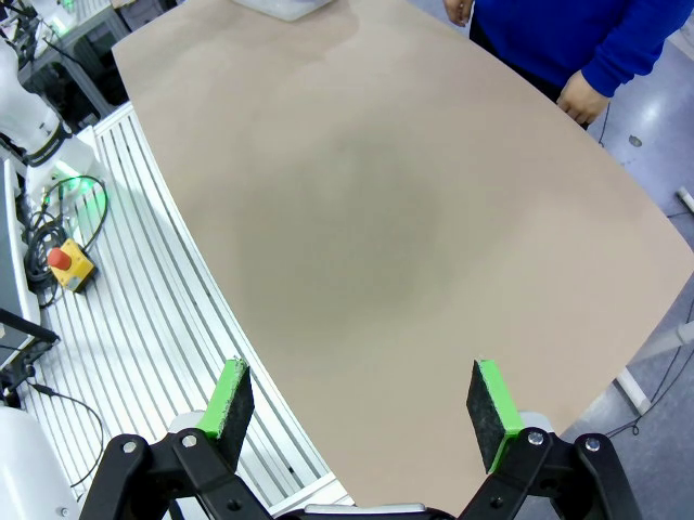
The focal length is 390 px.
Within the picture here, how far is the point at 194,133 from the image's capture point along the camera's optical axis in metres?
0.600

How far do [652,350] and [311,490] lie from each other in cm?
144.4

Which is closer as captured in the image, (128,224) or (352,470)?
(352,470)

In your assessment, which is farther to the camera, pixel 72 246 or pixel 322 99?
pixel 72 246

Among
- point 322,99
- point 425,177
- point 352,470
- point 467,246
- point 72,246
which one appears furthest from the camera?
point 72,246

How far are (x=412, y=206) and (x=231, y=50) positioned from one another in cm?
51.0

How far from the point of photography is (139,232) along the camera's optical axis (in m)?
0.719

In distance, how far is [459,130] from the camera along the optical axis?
552 millimetres

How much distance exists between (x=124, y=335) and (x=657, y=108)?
2708 millimetres

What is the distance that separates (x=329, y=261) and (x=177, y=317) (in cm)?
32.8

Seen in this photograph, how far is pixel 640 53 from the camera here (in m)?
0.457

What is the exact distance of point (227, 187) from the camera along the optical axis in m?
0.550

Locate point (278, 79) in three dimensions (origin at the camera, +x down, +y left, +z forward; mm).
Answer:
(-332, 124, 629)

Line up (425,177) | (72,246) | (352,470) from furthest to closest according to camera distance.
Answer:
(72,246)
(425,177)
(352,470)

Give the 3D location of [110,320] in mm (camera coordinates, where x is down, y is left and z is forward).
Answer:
(100, 458, 654)

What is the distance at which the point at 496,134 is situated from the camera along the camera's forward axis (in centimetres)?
54.5

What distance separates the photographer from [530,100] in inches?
22.37

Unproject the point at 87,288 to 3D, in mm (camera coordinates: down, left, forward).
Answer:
(43, 541, 687)

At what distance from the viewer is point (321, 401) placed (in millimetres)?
429

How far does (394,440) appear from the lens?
40.6 centimetres

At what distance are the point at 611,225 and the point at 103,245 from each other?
93.1 cm

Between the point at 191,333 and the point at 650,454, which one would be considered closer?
the point at 191,333

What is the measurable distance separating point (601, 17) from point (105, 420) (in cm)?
114.5
